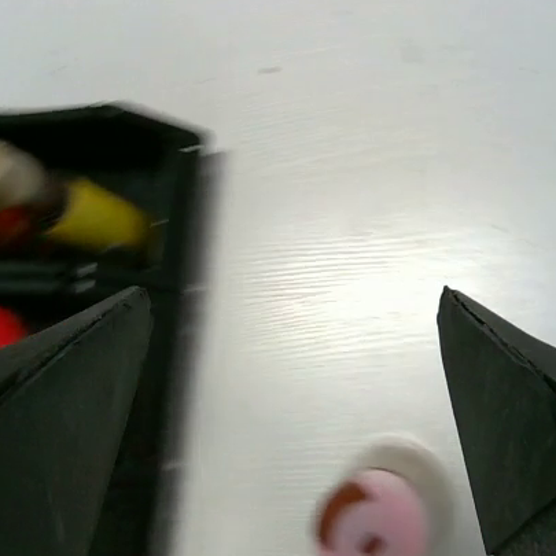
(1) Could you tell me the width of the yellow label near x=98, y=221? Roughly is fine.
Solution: approximately 40 millimetres
